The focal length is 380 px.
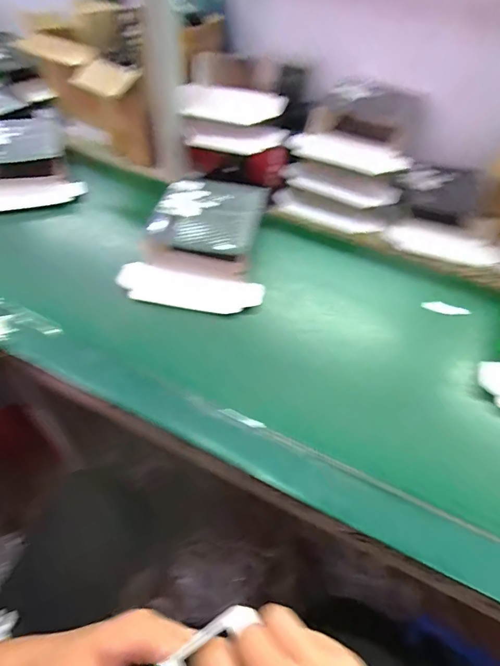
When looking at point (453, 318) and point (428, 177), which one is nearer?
point (453, 318)

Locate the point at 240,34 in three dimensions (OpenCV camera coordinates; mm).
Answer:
(-21, -676, 855)

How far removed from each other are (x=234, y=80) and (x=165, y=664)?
0.970 metres

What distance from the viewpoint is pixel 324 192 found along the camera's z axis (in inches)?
28.45

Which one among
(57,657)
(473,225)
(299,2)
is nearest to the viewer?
(57,657)

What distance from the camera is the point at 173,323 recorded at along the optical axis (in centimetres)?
55.0

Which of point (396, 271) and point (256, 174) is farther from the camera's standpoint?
point (256, 174)

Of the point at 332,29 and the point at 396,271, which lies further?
the point at 332,29

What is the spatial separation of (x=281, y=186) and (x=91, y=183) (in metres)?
0.385

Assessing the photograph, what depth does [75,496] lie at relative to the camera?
0.845 meters

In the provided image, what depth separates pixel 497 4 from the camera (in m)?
1.291

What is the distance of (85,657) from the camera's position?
0.248 m

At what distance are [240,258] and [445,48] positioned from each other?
52.71 inches

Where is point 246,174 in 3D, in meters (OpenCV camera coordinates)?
(-0.008, -0.329, 0.783)

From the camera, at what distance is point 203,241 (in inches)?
24.20

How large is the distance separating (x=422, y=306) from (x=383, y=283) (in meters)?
0.068

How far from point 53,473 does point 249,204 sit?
69.9 cm

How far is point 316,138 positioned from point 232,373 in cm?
46.1

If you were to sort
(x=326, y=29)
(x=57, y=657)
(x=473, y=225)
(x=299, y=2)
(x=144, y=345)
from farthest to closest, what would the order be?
(x=326, y=29) → (x=299, y=2) → (x=473, y=225) → (x=144, y=345) → (x=57, y=657)

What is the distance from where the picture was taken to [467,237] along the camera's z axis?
0.715m

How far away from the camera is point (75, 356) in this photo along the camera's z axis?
507 millimetres

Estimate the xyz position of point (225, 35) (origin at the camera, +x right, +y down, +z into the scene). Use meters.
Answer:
(-0.053, -0.640, 0.812)

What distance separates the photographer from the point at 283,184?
0.770 m
